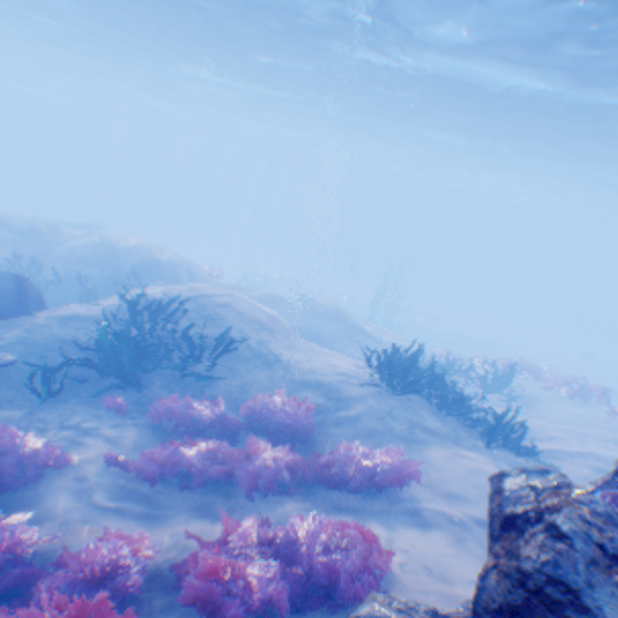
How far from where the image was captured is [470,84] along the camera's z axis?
29.1 m

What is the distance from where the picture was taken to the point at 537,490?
14.9 ft

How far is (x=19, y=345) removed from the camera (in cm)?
1229

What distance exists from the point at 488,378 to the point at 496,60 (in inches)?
479

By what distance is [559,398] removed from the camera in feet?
74.1

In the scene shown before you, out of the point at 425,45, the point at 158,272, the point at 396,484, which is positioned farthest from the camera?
the point at 425,45

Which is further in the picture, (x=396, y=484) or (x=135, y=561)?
(x=396, y=484)

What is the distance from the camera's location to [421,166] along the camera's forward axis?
61.7m

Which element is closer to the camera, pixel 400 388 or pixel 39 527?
pixel 39 527

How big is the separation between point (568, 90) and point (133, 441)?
23.5 meters

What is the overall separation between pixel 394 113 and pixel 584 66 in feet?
58.2

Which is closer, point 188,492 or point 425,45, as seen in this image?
point 188,492

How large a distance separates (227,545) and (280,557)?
76 centimetres

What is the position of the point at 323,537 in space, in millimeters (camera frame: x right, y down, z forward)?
(177, 2583, 7191)

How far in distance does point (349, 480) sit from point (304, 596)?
305cm

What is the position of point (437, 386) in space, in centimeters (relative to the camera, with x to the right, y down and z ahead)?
(268, 163, 1326)

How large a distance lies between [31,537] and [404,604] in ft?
15.3

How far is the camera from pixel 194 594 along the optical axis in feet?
19.9

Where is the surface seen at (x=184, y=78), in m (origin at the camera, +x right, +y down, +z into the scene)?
(-8.43, -15.73, 46.47)

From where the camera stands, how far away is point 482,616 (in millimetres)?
3986

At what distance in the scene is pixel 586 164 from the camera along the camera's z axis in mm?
40325

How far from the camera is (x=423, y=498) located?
9.58 metres

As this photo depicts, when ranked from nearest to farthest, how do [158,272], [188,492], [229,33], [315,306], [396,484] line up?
[188,492], [396,484], [158,272], [315,306], [229,33]
